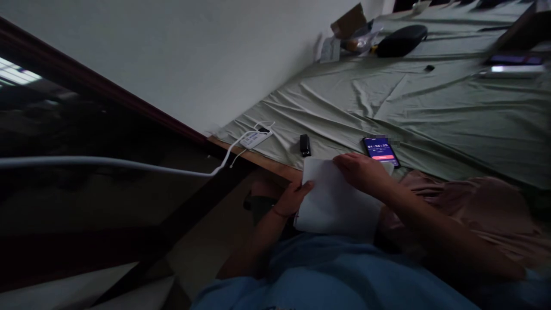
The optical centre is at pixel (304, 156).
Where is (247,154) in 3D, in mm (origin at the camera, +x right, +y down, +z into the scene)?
(-249, -13, 590)

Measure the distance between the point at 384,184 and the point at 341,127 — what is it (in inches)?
15.96

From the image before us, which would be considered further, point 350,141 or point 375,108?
point 375,108

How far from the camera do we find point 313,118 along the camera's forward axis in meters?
0.628

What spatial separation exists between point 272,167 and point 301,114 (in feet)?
1.245

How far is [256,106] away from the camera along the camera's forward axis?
32.71 inches

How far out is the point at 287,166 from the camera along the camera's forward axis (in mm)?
500

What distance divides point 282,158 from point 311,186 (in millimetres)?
241

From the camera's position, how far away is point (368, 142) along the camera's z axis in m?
0.483

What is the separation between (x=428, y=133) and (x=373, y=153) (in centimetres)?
20.6

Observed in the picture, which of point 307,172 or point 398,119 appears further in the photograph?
point 398,119

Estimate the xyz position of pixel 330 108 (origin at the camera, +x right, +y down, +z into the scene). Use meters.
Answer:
(0.128, -0.309, 0.649)

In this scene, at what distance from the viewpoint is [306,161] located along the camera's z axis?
31.4 centimetres

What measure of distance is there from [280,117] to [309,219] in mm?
602

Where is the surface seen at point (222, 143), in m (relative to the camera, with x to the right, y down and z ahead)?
(-0.411, -0.087, 0.676)

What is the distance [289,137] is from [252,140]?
16.6cm

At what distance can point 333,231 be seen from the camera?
386mm

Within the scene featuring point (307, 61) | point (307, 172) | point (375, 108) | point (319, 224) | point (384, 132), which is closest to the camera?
point (307, 172)

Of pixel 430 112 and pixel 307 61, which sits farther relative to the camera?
pixel 307 61

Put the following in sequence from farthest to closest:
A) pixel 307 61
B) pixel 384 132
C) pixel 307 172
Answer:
pixel 307 61, pixel 384 132, pixel 307 172

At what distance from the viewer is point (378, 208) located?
1.085 feet

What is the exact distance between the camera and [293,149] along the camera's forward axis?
0.538 m

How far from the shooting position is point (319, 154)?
0.503m
